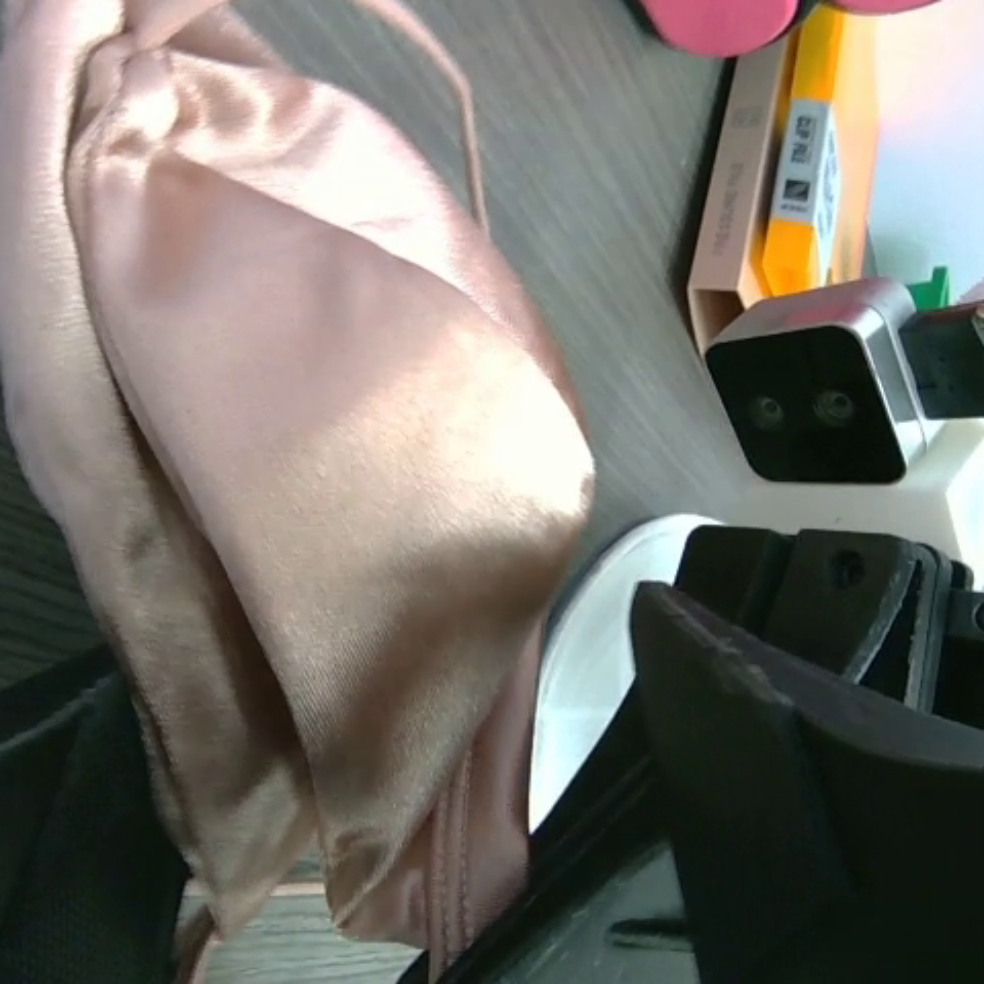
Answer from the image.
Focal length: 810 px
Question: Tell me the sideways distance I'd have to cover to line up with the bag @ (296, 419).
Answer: 1.6 cm to the left

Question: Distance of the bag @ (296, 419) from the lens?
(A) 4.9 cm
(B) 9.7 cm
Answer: B

